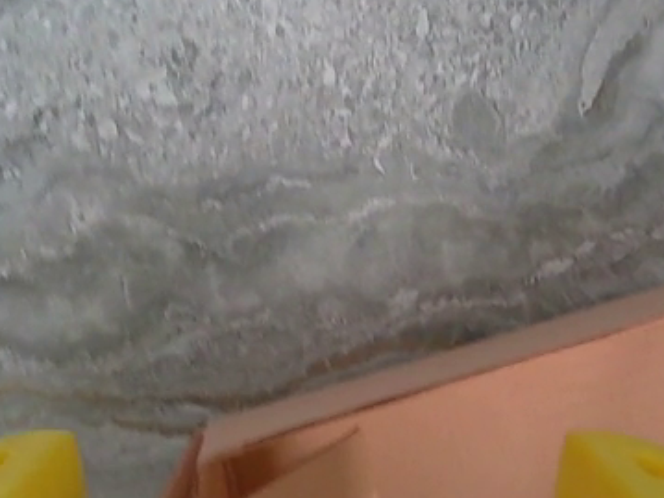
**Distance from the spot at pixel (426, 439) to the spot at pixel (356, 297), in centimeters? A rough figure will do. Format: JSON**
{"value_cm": 3}

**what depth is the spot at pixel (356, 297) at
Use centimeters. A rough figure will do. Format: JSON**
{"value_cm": 15}

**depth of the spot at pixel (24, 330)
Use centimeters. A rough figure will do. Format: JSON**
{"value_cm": 14}

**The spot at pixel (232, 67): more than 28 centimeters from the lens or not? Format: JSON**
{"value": false}

